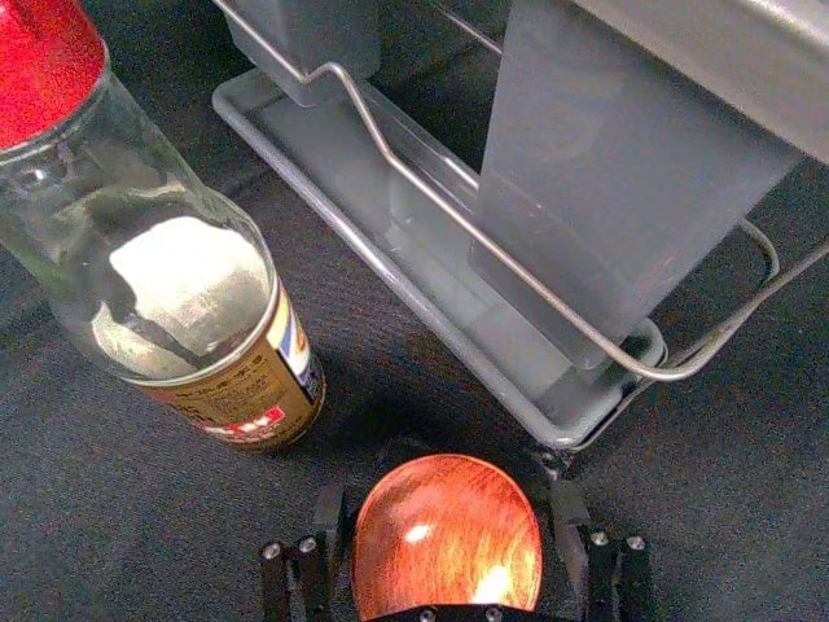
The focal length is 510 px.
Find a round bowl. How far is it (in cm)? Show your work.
Pixel: (447, 537)
Opposite edges: (352, 541), (539, 529)
Size in the image = √((539 − 352)² + (541 − 529)²) = 187 px
True size ≈ 6.1 cm
Depth = focal length × true size ÷ size in the image = 510 × 6.1 ÷ 187 = 16.6 cm
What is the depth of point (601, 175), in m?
0.109
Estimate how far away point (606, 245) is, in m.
0.123
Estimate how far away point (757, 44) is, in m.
0.064
